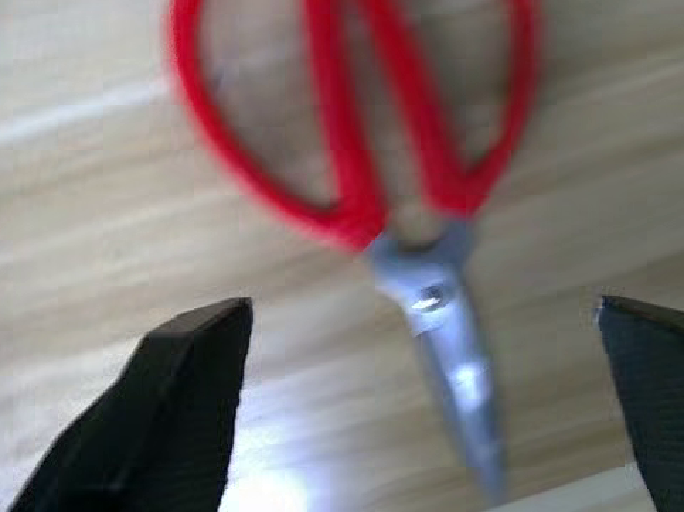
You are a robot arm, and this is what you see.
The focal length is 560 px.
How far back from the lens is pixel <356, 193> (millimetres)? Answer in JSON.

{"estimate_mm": 148}

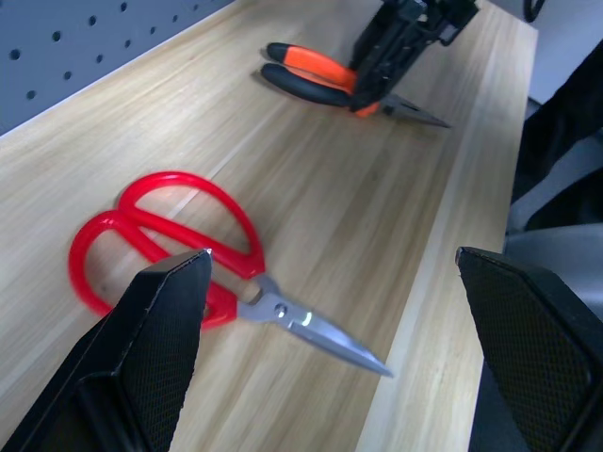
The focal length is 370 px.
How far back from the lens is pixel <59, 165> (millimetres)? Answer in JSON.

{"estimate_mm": 201}

